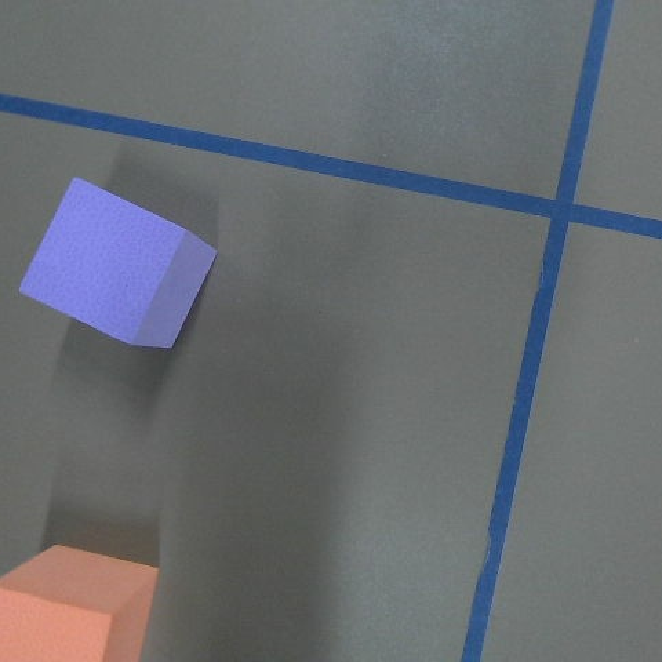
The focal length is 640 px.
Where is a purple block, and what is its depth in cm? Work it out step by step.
Location: (113, 265)
Opposite edges: (46, 233), (190, 302)
Apparent size = √((190 - 46)² + (302 - 233)²) = 160 px
Real size ≈ 7.8 cm
Depth = focal length · real size / apparent size = 640 · 7.8 / 160 = 31.2 cm
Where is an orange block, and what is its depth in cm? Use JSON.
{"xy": [73, 606], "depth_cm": 29.4}
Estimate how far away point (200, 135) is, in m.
0.364
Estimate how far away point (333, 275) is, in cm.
35.9
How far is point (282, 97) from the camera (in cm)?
36.4
